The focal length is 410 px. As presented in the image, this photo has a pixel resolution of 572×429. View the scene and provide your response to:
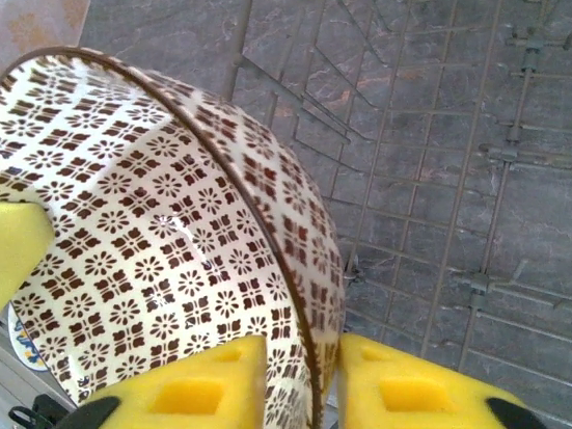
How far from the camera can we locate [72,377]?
0.141 meters

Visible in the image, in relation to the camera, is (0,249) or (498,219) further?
(498,219)

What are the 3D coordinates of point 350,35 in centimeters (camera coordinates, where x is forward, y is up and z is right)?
(40.4, 18.2, 6.6)

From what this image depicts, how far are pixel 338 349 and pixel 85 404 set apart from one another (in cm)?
4.6

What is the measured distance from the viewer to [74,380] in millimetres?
140

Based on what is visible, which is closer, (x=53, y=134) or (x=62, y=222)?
(x=53, y=134)

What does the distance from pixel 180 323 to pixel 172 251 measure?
0.026 metres

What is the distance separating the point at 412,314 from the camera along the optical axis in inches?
14.04

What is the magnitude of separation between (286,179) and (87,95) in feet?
0.200

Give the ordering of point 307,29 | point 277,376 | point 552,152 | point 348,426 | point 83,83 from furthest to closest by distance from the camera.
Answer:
1. point 307,29
2. point 552,152
3. point 277,376
4. point 83,83
5. point 348,426

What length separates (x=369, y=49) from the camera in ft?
1.271

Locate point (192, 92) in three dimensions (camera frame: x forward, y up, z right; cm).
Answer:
(7.8, 2.3, -1.8)

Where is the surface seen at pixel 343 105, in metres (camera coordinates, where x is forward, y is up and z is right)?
(0.403, 0.110, 0.058)

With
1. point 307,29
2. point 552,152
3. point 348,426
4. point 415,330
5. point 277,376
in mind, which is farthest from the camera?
point 307,29

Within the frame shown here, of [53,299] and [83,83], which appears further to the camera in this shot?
[53,299]

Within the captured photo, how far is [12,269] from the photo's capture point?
0.119 metres

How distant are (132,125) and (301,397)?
9.0cm

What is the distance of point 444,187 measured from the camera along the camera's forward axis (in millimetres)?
348

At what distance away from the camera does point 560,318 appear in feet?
1.001

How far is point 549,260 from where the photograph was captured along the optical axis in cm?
31.1

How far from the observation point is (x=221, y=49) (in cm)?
47.9

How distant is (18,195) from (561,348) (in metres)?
0.359

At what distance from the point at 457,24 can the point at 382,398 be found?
0.379 meters
